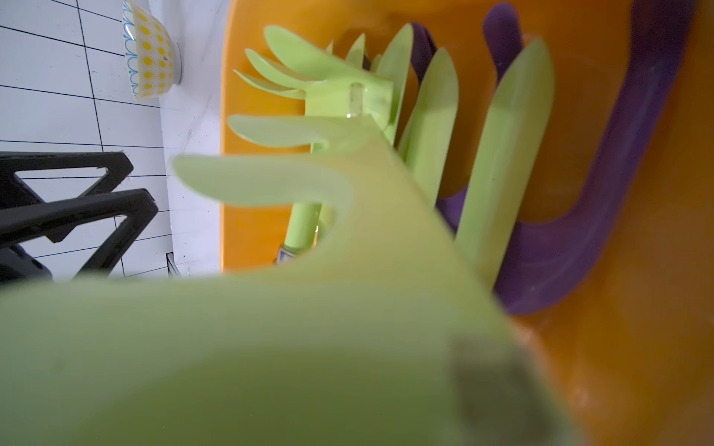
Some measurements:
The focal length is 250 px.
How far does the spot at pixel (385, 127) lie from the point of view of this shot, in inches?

3.7 inches

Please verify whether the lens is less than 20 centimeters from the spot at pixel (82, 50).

nope

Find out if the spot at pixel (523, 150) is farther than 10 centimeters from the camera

nope

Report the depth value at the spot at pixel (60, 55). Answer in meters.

0.457 meters

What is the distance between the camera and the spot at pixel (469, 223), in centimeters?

7.7 centimeters

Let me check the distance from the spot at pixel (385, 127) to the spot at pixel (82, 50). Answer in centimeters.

69.9 centimeters

